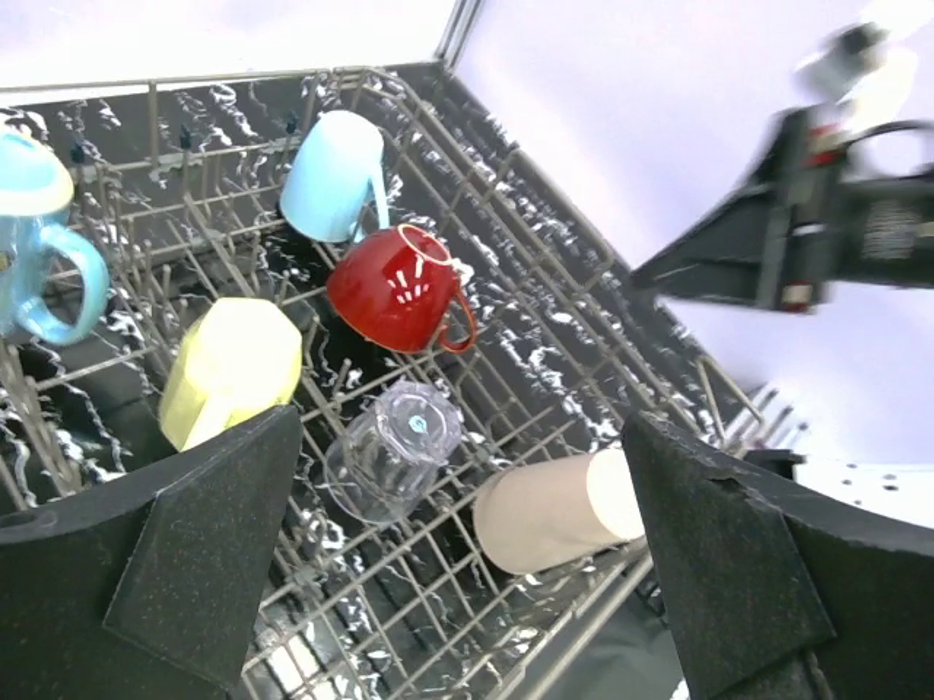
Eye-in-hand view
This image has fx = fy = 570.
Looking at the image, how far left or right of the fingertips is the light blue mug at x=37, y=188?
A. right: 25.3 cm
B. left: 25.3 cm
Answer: B
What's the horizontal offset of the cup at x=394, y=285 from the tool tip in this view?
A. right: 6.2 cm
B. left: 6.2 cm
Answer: B
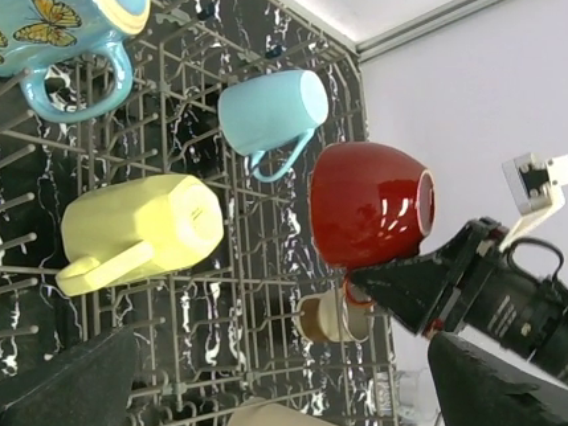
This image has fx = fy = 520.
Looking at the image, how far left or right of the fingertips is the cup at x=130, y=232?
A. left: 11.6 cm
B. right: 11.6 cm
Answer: A
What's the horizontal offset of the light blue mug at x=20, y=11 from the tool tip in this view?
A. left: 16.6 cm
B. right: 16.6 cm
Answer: A
